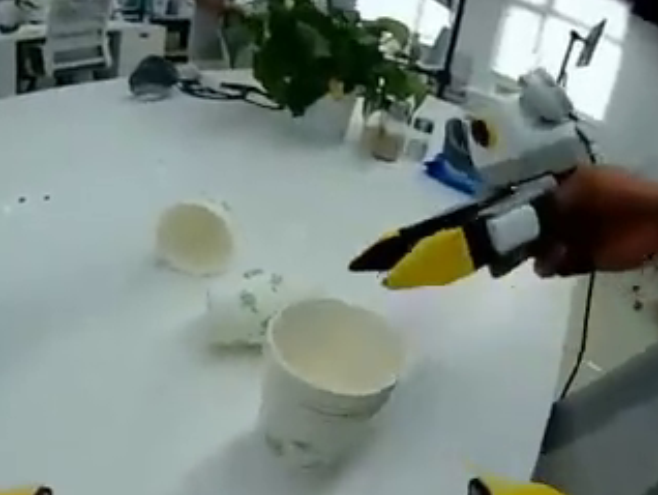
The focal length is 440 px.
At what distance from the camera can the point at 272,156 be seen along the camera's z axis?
725 mm

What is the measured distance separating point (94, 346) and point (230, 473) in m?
0.147

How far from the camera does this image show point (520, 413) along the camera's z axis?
0.355 m

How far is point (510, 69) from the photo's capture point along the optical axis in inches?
194.73

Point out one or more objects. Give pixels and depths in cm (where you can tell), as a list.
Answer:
- grey chair (642, 431)
- potted plant (340, 48): 73.4 cm

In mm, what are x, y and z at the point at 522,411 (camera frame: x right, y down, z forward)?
(185, 144, 357)

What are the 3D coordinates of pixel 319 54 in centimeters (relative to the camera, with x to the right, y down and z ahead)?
(-0.6, -33.5, 71.3)

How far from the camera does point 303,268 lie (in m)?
0.462

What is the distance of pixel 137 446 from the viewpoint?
9.41 inches

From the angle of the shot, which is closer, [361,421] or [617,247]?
[361,421]

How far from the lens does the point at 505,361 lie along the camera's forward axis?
413 mm

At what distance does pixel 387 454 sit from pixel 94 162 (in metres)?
0.552

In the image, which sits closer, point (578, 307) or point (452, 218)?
point (452, 218)

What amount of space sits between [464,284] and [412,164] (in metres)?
0.423

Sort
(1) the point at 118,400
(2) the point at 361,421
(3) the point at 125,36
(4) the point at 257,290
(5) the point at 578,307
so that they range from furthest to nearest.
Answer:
(3) the point at 125,36 → (5) the point at 578,307 → (4) the point at 257,290 → (1) the point at 118,400 → (2) the point at 361,421

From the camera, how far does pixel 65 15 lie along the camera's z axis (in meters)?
2.158

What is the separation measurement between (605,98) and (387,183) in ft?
17.340

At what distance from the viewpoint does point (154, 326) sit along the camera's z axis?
33.4 centimetres
